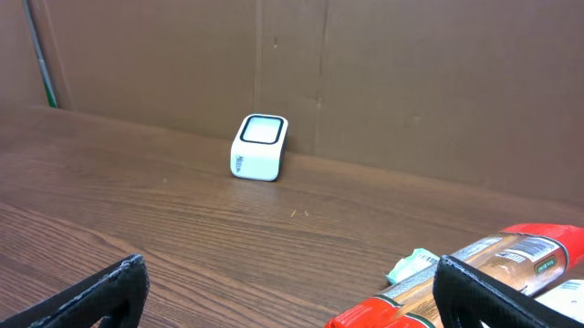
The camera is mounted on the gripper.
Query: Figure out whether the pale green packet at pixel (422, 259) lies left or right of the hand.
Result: right
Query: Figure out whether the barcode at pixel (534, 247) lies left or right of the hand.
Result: right
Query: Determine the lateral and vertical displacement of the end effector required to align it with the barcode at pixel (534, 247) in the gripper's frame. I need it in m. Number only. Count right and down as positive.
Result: (0.237, 0.122)
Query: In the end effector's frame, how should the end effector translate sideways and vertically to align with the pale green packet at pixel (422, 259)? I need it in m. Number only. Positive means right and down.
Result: (0.155, 0.175)
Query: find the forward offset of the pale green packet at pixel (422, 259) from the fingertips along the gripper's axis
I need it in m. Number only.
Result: 0.196
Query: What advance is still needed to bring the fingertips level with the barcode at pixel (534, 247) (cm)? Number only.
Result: 15.5
